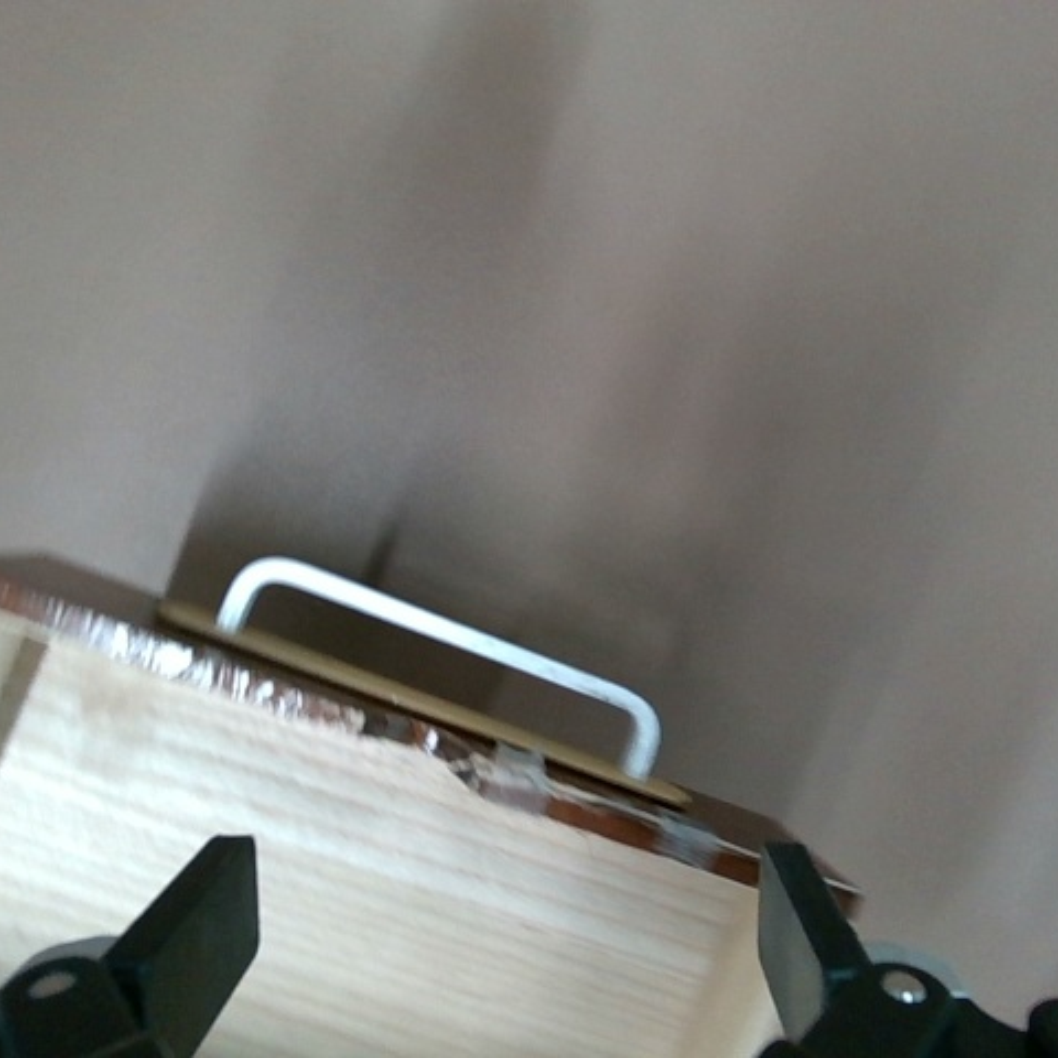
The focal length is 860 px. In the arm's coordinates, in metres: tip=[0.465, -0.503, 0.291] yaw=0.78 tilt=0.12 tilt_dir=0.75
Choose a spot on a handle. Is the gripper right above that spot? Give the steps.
Handle: pixel (446, 635)
Going straight down, the gripper lands at: (481, 605)
Error right in the picture ≈ -0.015 m
Error up in the picture ≈ 0.013 m, after correcting for the viewing angle (in raw pixels, the point is below the landing spot)
Picture right, in the arm's axes = (cos(yaw), sin(yaw)) = (cos(0.78), sin(0.78)) = (0.711, 0.703)
Picture up, in the arm's axes = (-sin(yaw), cos(yaw)) = (-0.703, 0.711)
Move = error right × picture right + error up × picture up = -0.015 × (0.711, 0.703) + 0.013 × (-0.703, 0.711) = (-0.020, -0.001) m
New position = tip + move = (0.465, -0.503) + (-0.020, -0.001) = (0.445, -0.504) m
Length of the move = √((-0.020)² + (-0.001)²) = 0.02002 m
Lined up (within 0.02 m)? 0.02002 ≥ 0.02, so no
